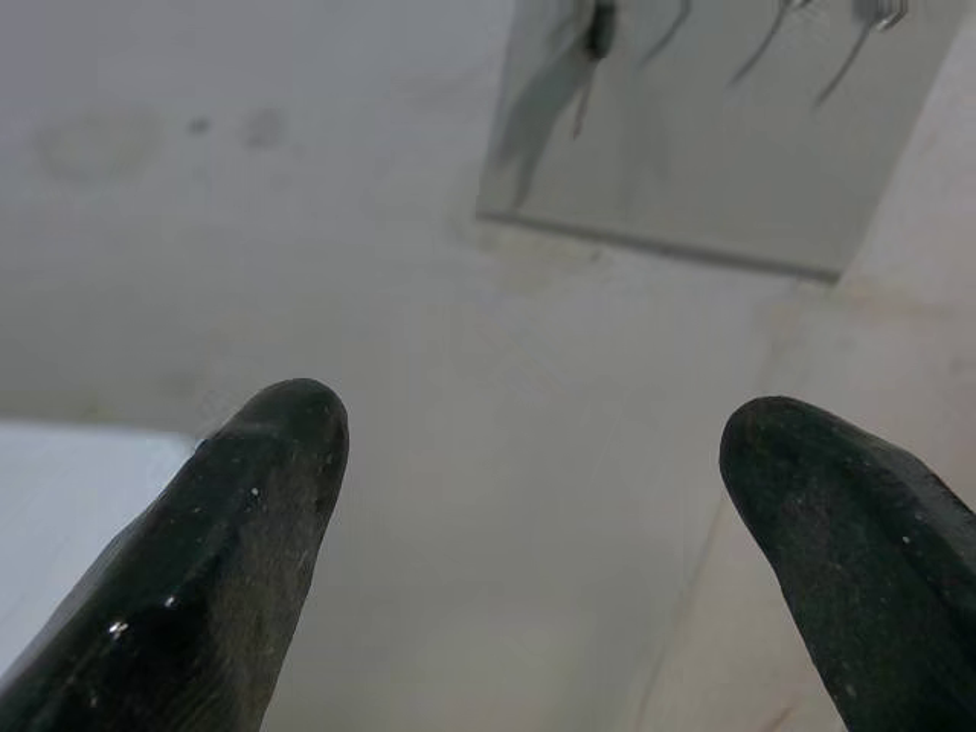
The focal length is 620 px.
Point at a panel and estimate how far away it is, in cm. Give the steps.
Position in the image: (687, 153)
Endpoints: (501, 76), (908, 142)
Apparent span = sqrt((908 - 501)^2 + (142 - 76)^2) = 412 px
Real span: about 29.0 cm
Depth = focal length * real span / apparent span = 620 * 29.0 / 412 = 43.6 cm
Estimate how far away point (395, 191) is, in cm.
42.2
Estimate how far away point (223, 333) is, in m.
0.46
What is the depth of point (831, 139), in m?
0.42
